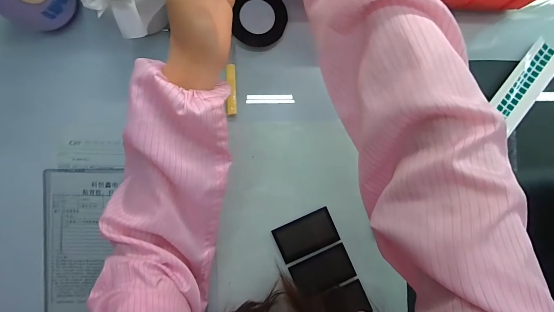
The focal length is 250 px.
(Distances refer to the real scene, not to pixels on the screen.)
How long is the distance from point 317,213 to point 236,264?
0.446 ft

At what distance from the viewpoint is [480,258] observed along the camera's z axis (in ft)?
0.565

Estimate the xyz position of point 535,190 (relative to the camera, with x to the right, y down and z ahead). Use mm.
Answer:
(449, 60, 443)

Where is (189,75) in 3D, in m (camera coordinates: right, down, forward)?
(-0.073, -0.068, 0.213)

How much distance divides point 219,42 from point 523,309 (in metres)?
0.289

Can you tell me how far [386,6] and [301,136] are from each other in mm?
194

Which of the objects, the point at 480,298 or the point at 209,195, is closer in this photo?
the point at 480,298

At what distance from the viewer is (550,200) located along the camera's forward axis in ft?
1.353

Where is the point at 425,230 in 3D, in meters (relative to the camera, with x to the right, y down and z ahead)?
(0.112, 0.056, 0.193)

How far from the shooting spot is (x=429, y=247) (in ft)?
0.618

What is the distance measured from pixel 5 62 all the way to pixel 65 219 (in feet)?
0.773

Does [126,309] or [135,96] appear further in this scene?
[126,309]

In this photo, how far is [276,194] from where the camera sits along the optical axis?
0.362 metres

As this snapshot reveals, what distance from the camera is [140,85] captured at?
0.675 ft

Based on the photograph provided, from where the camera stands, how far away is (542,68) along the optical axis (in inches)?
14.32

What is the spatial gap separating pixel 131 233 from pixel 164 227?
0.041m

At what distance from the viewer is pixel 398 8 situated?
0.630 ft

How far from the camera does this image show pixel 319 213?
1.201 ft

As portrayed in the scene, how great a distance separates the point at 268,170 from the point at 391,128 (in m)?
0.188

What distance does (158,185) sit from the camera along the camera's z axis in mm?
250

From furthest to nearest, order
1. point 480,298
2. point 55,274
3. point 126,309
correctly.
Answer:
point 55,274 > point 126,309 > point 480,298

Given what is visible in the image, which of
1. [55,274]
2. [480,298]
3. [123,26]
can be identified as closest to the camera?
[480,298]

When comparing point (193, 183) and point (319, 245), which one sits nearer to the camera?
point (193, 183)
